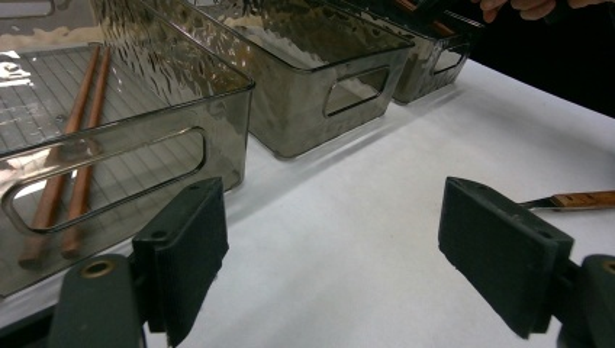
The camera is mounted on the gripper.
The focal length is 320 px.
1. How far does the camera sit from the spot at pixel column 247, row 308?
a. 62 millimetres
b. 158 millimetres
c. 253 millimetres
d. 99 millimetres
b
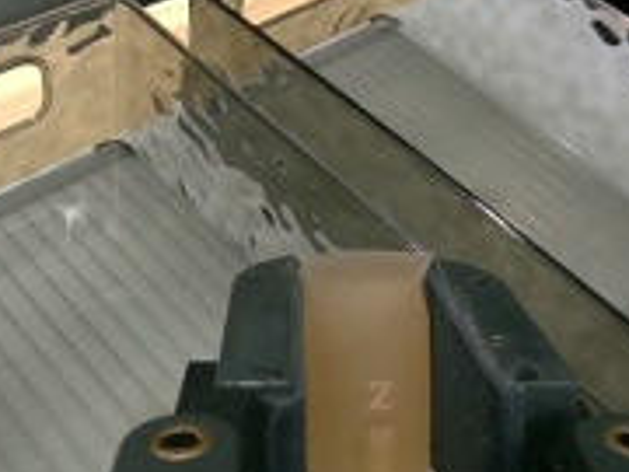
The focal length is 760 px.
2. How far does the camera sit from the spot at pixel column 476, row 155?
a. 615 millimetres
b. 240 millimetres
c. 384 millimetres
c
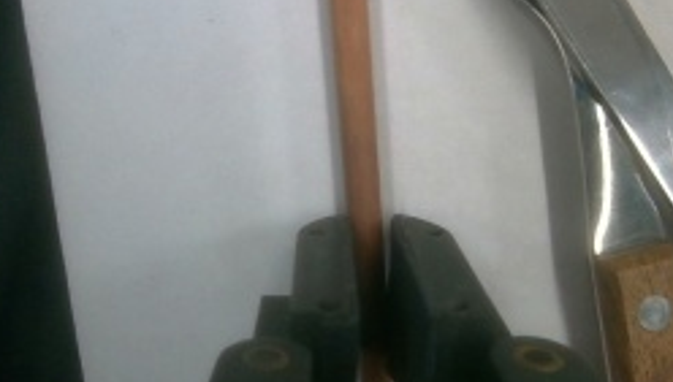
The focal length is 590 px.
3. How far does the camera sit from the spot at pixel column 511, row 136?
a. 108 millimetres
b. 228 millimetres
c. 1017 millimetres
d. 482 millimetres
a
